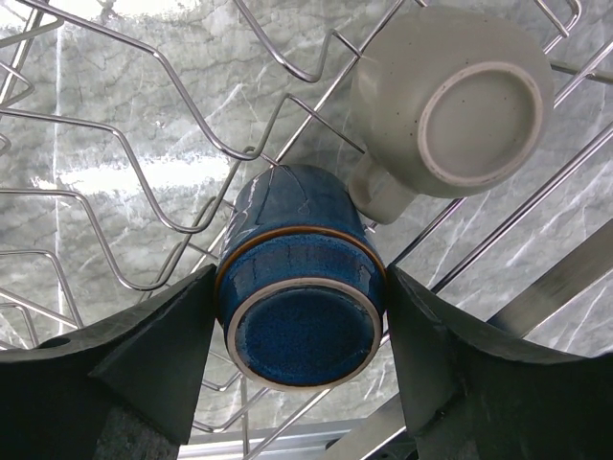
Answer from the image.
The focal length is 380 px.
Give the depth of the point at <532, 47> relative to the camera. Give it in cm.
Around 11.2 cm.

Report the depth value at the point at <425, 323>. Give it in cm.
Around 9.1 cm.

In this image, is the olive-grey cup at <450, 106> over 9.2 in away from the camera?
No.

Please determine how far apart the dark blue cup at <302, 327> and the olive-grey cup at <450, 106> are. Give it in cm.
Around 8.3 cm.

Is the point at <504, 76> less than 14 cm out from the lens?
Yes.

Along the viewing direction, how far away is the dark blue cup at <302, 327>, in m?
Around 0.121 m.

